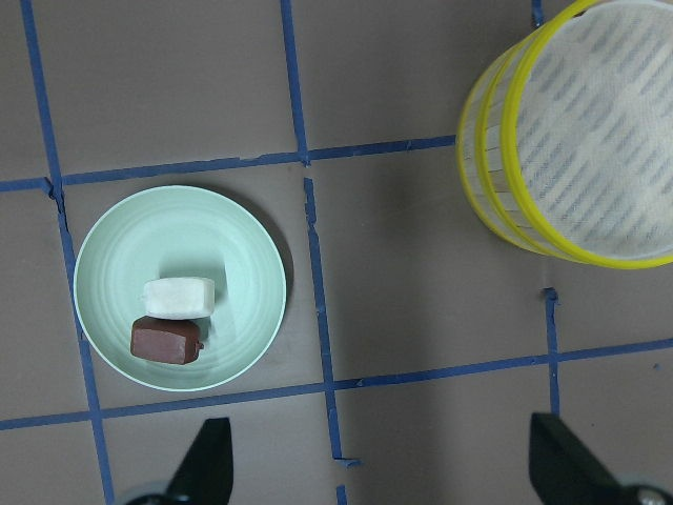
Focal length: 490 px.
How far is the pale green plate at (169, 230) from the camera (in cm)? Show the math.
Physical size ~ 19.8 cm
Edge pixels: (75, 288), (285, 288)
Size in the image = 285 - 75 = 210 px
Depth = focal length * physical size / size in the image = 490 * 19.8 / 210 = 46.2 cm
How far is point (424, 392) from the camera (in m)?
0.518
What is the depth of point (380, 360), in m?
0.512
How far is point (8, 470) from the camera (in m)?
0.502
